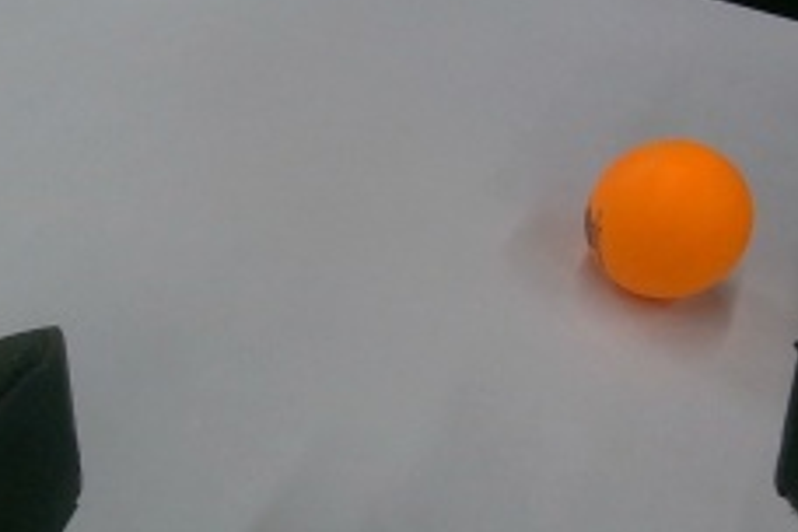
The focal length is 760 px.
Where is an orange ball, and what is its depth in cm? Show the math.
Location: (673, 197)
Edge pixels: (612, 276), (726, 162)
Size in pixels = sqrt((726 - 612)^2 + (276 - 162)^2) = 161 px
True size ≈ 3.8 cm
Depth = focal length * true size / size in pixels = 760 * 3.8 / 161 = 17.9 cm
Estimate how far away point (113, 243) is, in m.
0.199
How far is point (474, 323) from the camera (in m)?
0.191
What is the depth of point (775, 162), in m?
0.261
